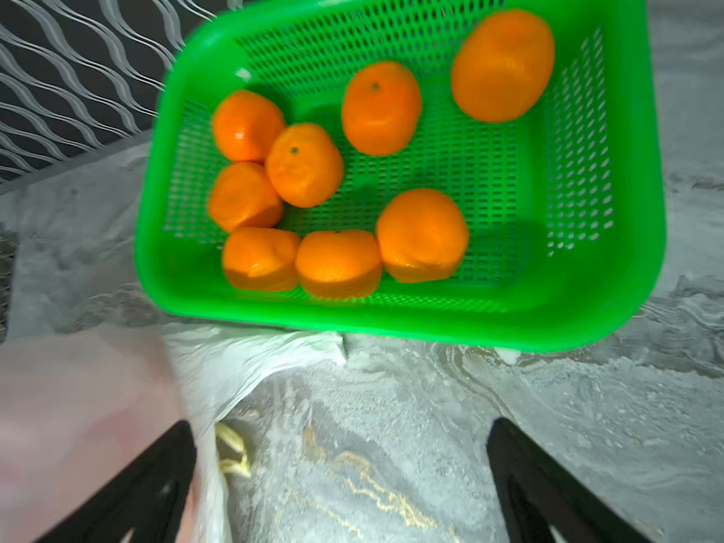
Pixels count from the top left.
The camera sees the surface at (621,283) at a depth of 0.17 m.
The surface at (673,378) has a depth from the camera of 0.24 m.
The estimated depth of the surface at (184,148) from the camera is 0.29 m.
The estimated depth of the surface at (625,434) from the camera is 0.24 m.
The distance between the camera and the surface at (17,108) comes out to 0.39 m.
The distance from the surface at (691,379) to the surface at (673,378) is 0.01 m.
